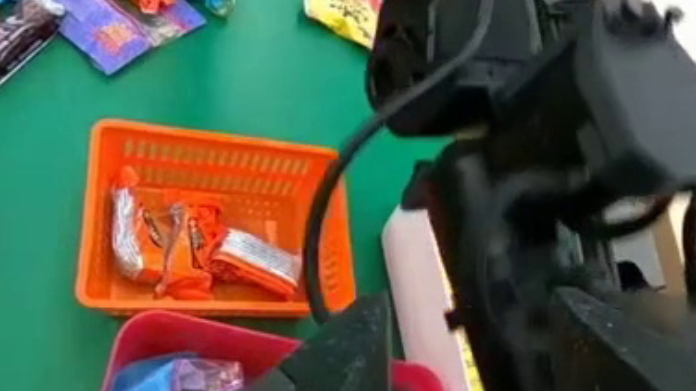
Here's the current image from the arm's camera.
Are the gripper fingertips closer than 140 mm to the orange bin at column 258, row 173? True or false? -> False.
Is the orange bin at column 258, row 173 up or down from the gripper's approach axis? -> Down.
